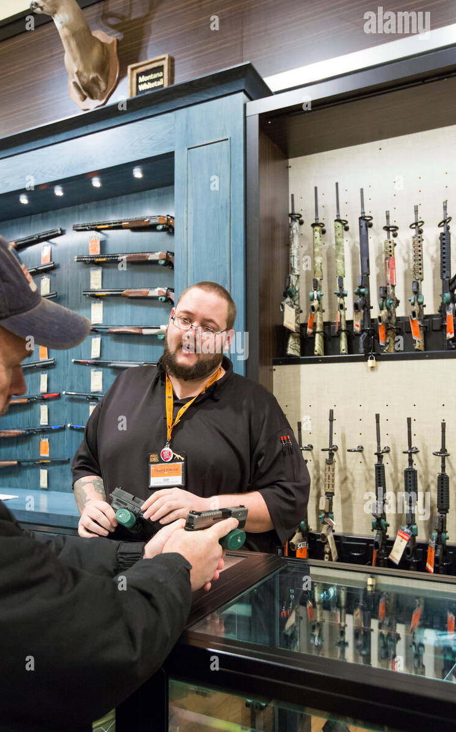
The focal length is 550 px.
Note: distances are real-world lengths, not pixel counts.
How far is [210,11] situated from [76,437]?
9.38 feet

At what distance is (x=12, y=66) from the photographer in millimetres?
4260

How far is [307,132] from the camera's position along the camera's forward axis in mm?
2899

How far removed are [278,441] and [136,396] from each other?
55 cm

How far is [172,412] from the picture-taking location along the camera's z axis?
6.34 ft

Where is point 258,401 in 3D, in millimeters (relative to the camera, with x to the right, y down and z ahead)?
(112, 131, 1995)

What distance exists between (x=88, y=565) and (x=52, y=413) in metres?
2.96

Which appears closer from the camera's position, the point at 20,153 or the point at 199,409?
the point at 199,409

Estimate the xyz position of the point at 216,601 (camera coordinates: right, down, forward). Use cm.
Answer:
(-2, 45, 104)

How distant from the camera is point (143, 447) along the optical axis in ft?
6.17

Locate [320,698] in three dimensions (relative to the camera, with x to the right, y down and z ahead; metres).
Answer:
(0.13, 0.48, 0.78)

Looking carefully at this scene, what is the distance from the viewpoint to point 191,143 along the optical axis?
2.82 meters

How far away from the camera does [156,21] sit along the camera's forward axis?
3.57 metres

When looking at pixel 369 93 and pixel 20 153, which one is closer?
pixel 369 93

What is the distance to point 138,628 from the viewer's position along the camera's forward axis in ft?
2.38

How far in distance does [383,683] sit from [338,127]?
2706 mm

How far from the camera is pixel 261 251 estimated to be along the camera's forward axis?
2689mm

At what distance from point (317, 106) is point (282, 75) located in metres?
0.59

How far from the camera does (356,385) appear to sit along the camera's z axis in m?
2.88

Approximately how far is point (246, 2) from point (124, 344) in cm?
218

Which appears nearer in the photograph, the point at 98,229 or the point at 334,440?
the point at 334,440

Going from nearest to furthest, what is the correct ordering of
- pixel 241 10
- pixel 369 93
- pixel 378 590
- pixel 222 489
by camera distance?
1. pixel 378 590
2. pixel 222 489
3. pixel 369 93
4. pixel 241 10

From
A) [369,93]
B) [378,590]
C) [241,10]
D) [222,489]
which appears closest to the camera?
[378,590]
